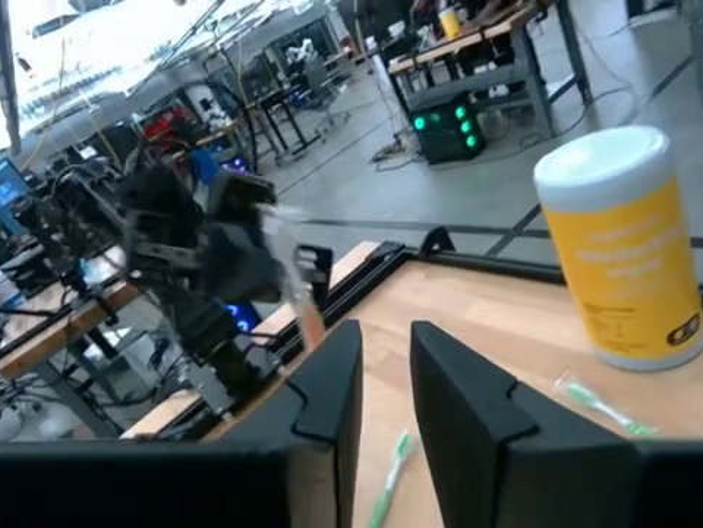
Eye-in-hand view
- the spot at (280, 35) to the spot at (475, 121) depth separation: 6.7 ft
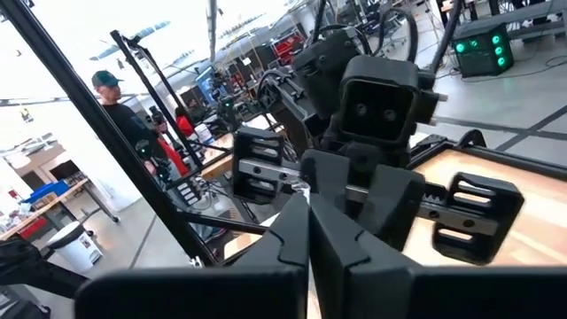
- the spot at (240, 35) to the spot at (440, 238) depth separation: 16.0 ft
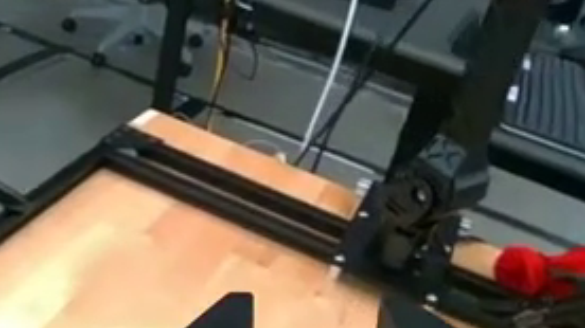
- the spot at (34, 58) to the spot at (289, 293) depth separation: 7.4 ft
